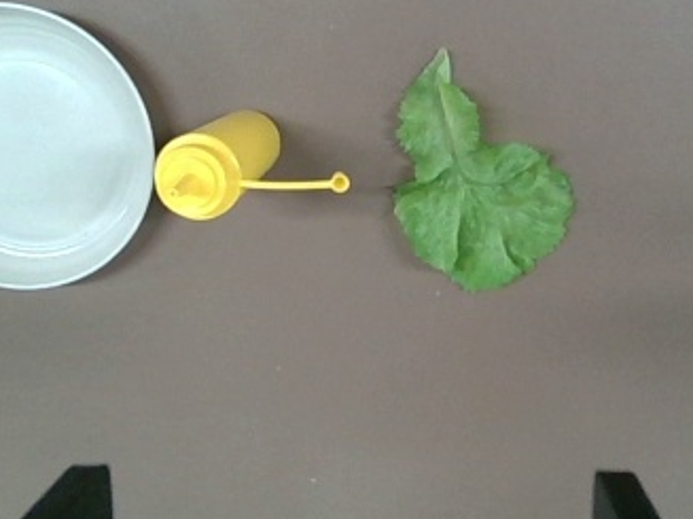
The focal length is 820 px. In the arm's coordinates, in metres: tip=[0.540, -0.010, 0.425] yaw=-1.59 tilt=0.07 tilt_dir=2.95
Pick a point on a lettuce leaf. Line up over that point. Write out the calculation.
Lettuce leaf: at (482, 208)
Where the gripper would land: (400, 165)
Offset right in the picture ≈ 0.058 m
Offset up in the picture ≈ -0.030 m
Picture right, in the arm's axes = (cos(yaw), sin(yaw)) = (cos(-1.59), sin(-1.59)) = (-0.019, -1.000)
Picture up, in the arm's axes = (-sin(yaw), cos(yaw)) = (1.000, -0.019)
Move = offset right × picture right + offset up × picture up = 0.058 × (-0.019, -1.000) + (-0.030) × (1.000, -0.019) = (-0.031, -0.057) m
New position = tip + move = (0.540, -0.010) + (-0.031, -0.057) = (0.509, -0.067) m
Distance to move = √((-0.031)² + (-0.057)²) = 0.065 m
Lined up to begin with (within 0.02 m)? 0.065 ≥ 0.02, so no
